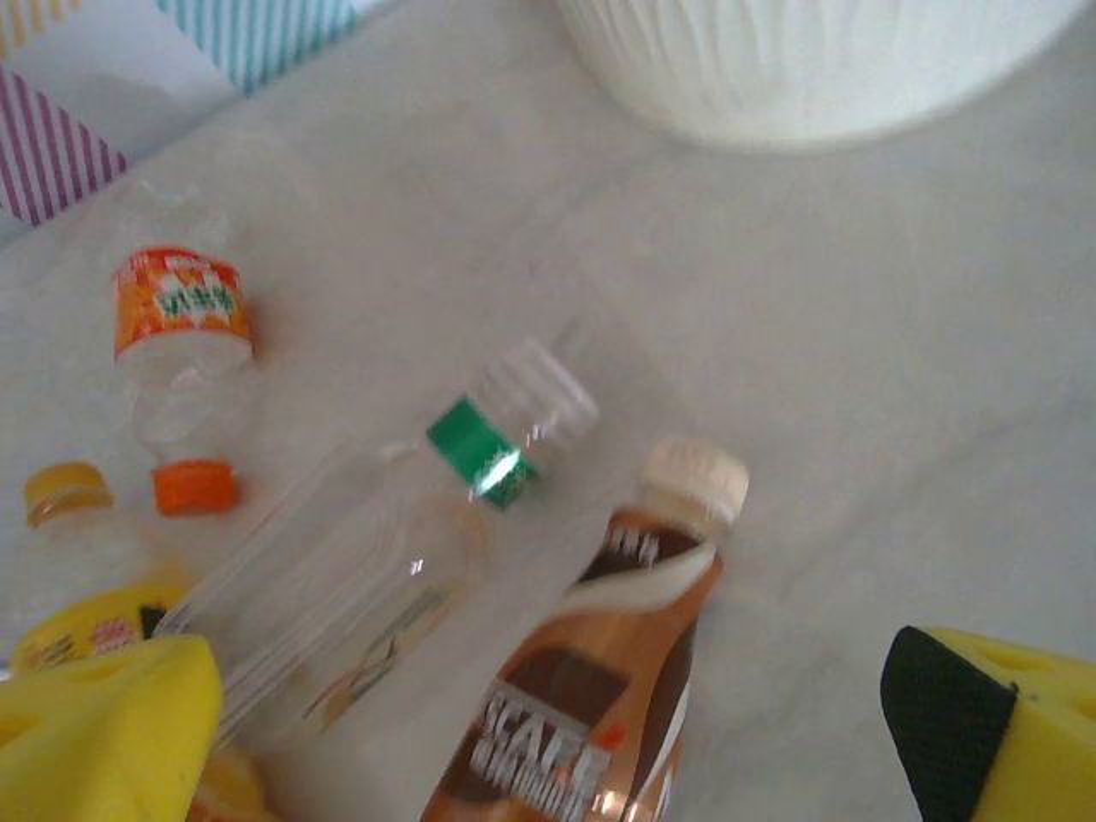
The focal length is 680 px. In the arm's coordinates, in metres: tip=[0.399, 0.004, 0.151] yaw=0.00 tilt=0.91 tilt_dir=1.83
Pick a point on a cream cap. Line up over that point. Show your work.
Cream cap: pixel (697, 478)
Where the gripper would land: (666, 685)
Error right in the image ~ 0.013 m
Error up in the image ~ 0.059 m
Image right, in the arm's axes = (cos(yaw), sin(yaw)) = (cos(0.00), sin(0.00)) = (1.000, 0.000)
Image up, in the arm's axes = (-sin(yaw), cos(yaw)) = (0.000, 1.000)
Move = error right * image right + error up * image up = 0.013 * (1.000, 0.000) + 0.059 * (0.000, 1.000) = (0.013, 0.059) m
Goal = tip + move = (0.399, 0.004) + (0.013, 0.059) = (0.412, 0.063) m
Length of the move = sqrt(0.013**2 + 0.059**2) = 0.060 m
Already lined up (within 0.02 m)? 0.060 >= 0.02, so no
